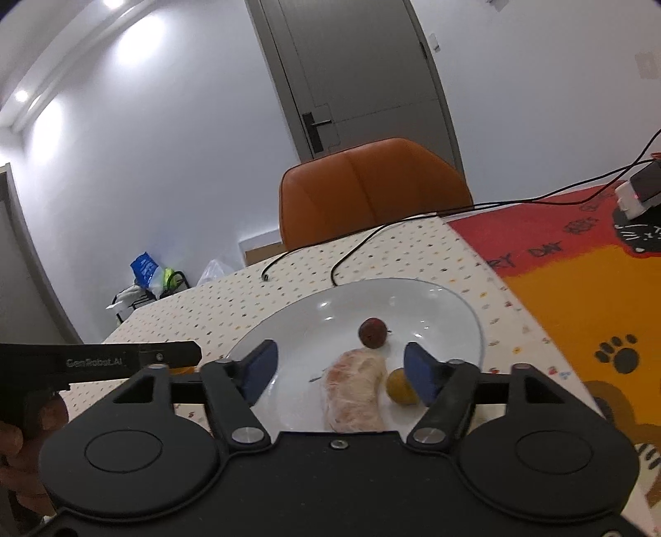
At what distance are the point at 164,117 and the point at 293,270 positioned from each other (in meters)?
1.697

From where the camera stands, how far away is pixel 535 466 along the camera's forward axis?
40mm

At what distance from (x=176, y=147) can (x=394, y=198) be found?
4.987ft

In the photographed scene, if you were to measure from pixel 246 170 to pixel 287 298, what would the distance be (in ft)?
4.772

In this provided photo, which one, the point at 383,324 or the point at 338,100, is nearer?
the point at 383,324

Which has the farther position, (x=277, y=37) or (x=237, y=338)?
(x=277, y=37)

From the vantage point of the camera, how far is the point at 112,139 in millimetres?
1511

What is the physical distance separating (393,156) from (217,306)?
53.9 centimetres

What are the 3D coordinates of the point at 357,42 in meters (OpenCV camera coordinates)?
(0.096, -1.266, 1.345)

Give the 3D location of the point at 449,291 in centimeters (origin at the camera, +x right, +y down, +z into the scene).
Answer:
(8.8, 1.4, 23.7)

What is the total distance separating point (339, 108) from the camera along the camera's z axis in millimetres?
1501

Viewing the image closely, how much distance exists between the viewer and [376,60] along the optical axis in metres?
1.386

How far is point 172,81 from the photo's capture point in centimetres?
139.9

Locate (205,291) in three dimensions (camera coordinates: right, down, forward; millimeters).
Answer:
(-259, 34, 554)

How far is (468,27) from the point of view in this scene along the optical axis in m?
0.860

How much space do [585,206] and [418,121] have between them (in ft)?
4.446

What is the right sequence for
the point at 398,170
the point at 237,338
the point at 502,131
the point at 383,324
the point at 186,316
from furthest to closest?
the point at 502,131 → the point at 398,170 → the point at 186,316 → the point at 237,338 → the point at 383,324

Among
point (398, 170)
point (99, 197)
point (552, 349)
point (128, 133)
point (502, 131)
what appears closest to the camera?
point (552, 349)

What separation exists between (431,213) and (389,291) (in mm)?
316

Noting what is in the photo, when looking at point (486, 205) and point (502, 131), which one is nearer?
point (486, 205)

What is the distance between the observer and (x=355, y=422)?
17.1cm

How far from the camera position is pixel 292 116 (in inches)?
59.85

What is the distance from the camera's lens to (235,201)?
1.714 meters
